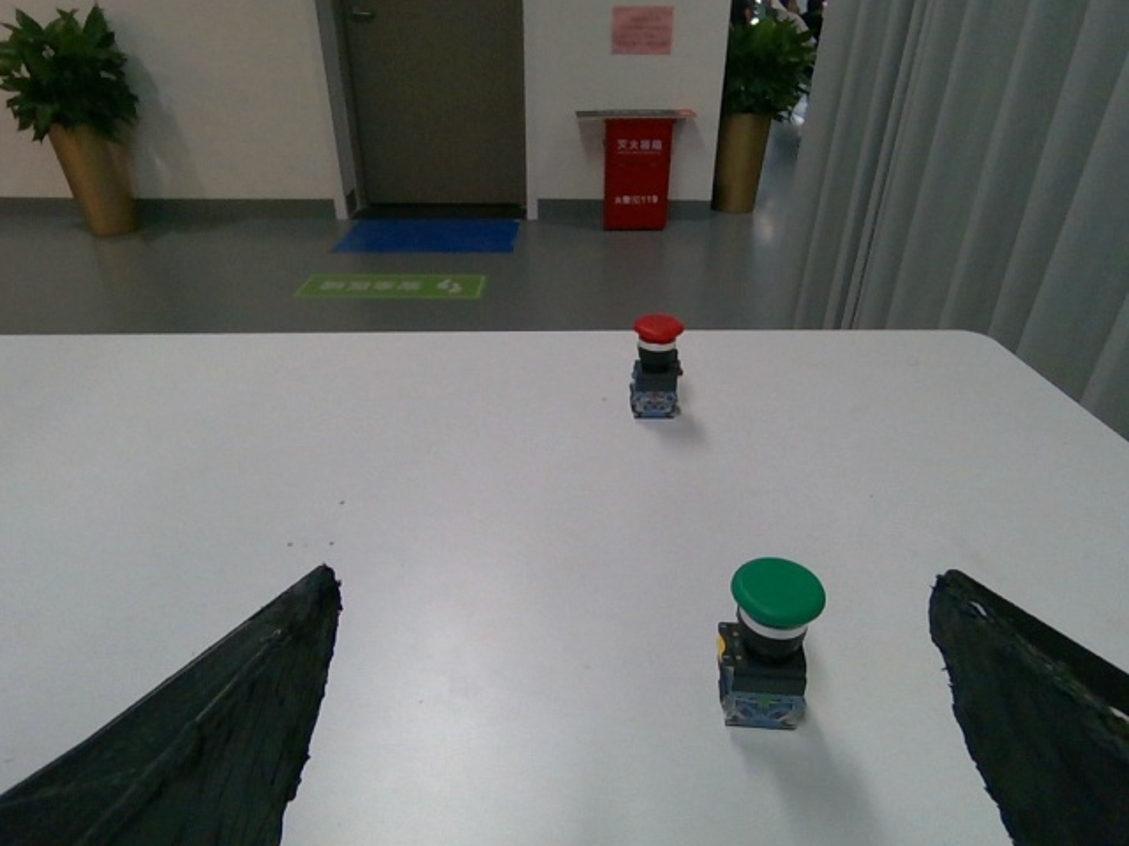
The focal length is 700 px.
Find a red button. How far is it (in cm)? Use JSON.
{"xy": [657, 326], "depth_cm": 52.1}
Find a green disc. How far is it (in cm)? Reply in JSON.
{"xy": [778, 591], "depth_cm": 27.1}
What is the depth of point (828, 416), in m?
0.557
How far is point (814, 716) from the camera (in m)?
0.318
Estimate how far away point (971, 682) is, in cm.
8.9
